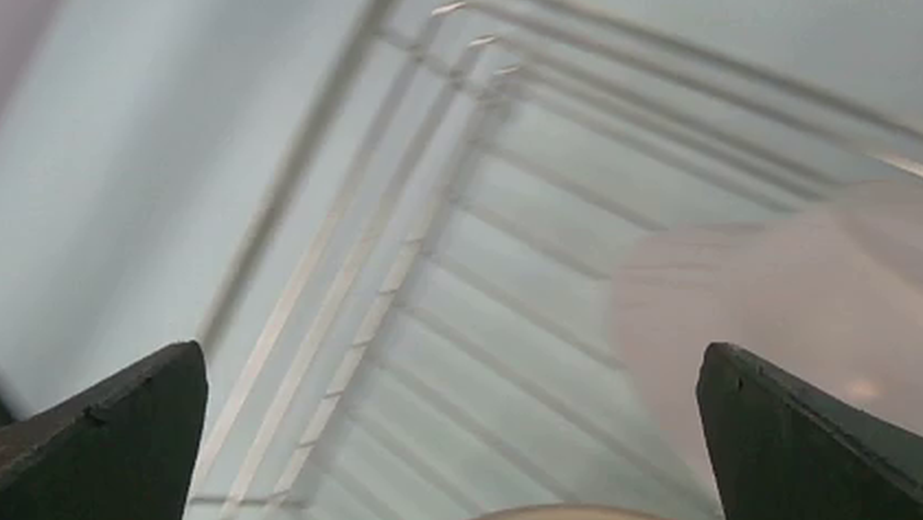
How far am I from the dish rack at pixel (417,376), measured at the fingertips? 29.9 centimetres away.
